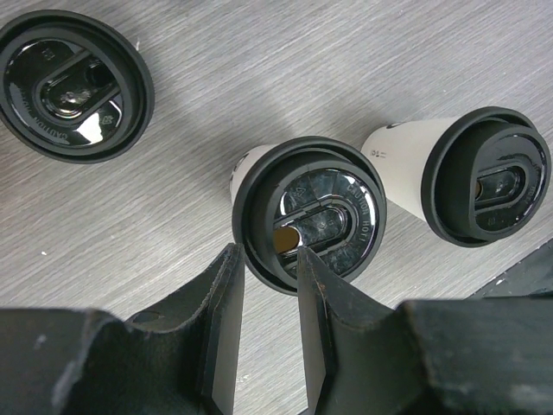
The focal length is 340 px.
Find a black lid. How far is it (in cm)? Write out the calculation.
Location: (312, 194)
Opposite edges: (233, 230), (384, 195)
Size in the image = √((384 - 233)² + (230 - 195)²) = 155 px
True size ≈ 8.1 cm
Depth = focal length · true size / size in the image = 340 · 8.1 / 155 = 17.8 cm
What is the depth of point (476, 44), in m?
0.309
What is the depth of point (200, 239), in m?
0.285
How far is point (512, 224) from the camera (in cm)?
21.5
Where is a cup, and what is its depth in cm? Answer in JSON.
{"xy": [471, 173], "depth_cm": 19.2}
